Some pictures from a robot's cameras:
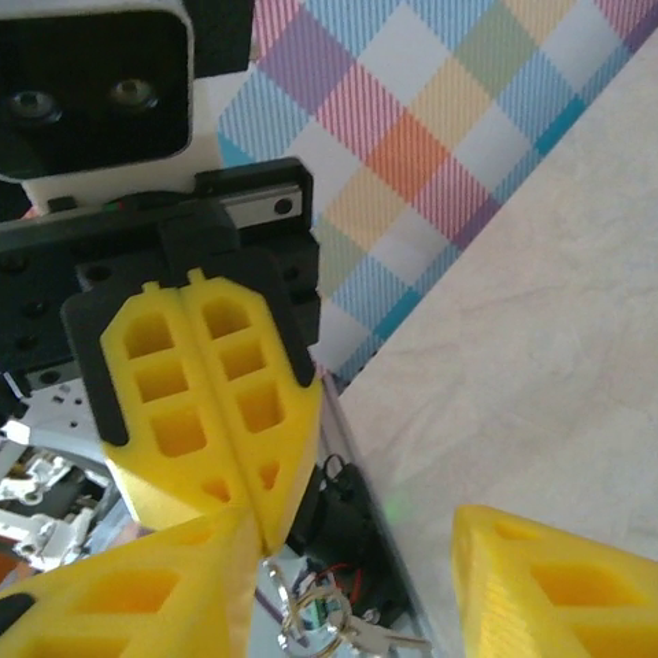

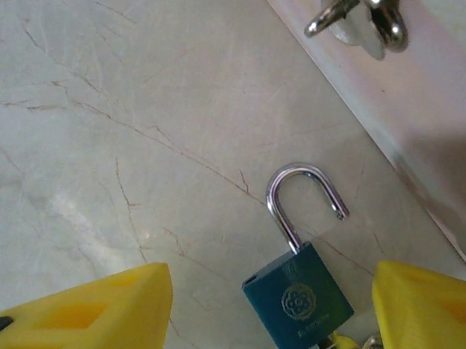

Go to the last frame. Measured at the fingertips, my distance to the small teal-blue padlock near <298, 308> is 1.4 cm.
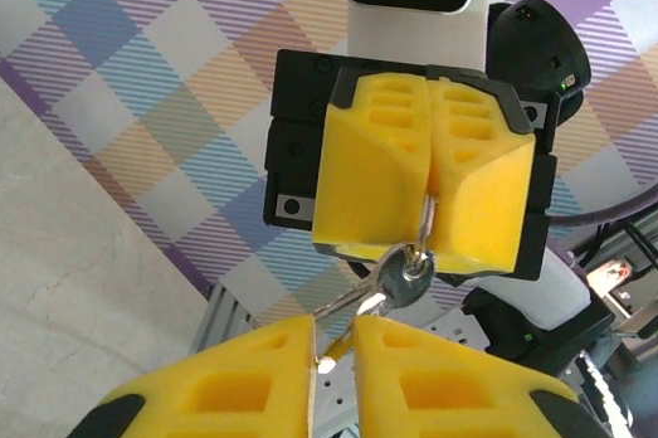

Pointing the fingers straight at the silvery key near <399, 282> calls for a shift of 1.2 cm to the right and 1.0 cm up.
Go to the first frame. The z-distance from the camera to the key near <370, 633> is 44.7 cm.
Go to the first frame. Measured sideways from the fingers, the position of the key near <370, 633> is 2.0 cm to the right.
